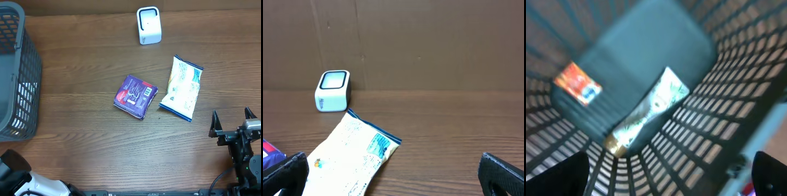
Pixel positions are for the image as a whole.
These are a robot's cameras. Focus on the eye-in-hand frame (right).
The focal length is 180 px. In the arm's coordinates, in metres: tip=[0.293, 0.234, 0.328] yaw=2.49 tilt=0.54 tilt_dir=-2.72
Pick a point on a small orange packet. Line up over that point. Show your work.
Small orange packet: pixel (577, 83)
Going straight down, the gripper lands at: (628, 115)
Offset right in the picture ≈ -0.098 m
Offset up in the picture ≈ 0.064 m
Picture right, in the arm's axes = (cos(yaw), sin(yaw)) = (cos(2.49), sin(2.49)) = (-0.795, 0.606)
Picture up, in the arm's axes = (-sin(yaw), cos(yaw)) = (-0.606, -0.795)
Move = offset right × picture right + offset up × picture up = -0.098 × (-0.795, 0.606) + 0.064 × (-0.606, -0.795) = (0.039, -0.110) m
Target = tip + move = (0.293, 0.234) + (0.039, -0.110) = (0.332, 0.124) m
Distance to move = √(0.039² + (-0.110)²) = 0.117 m
Already lined up (within 0.02 m)? 0.117 ≥ 0.02, so no
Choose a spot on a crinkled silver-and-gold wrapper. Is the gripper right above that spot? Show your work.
Crinkled silver-and-gold wrapper: pixel (648, 111)
Going straight down, the gripper lands at: (628, 115)
Offset right in the picture ≈ 0.036 m
Offset up in the picture ≈ 0.011 m
Picture right, in the arm's axes = (cos(yaw), sin(yaw)) = (cos(2.49), sin(2.49)) = (-0.795, 0.606)
Picture up, in the arm's axes = (-sin(yaw), cos(yaw)) = (-0.606, -0.795)
Move = offset right × picture right + offset up × picture up = 0.036 × (-0.795, 0.606) + 0.011 × (-0.606, -0.795) = (-0.035, 0.013) m
Target = tip + move = (0.293, 0.234) + (-0.035, 0.013) = (0.258, 0.247) m
Distance to move = √((-0.035)² + 0.013²) = 0.037 m
Lined up (within 0.02 m)? 0.037 ≥ 0.02, so no
